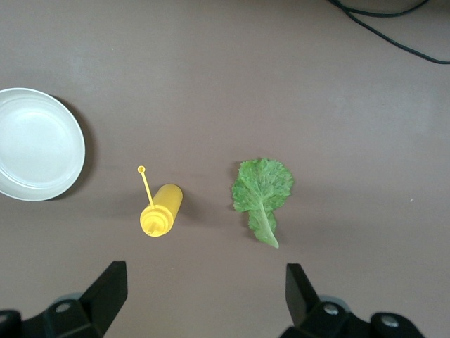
Question: To guard the yellow squeeze bottle at (x=158, y=216) against a sideways collision with the green lettuce leaf, on which side of the yellow squeeze bottle at (x=158, y=216) should a bumper go, right or left?
Answer: right

Question: If a strip of tape covers one side edge of the picture far enough to hide the green lettuce leaf but not the yellow squeeze bottle at (x=158, y=216), which edge is it on: right or left?
Answer: right

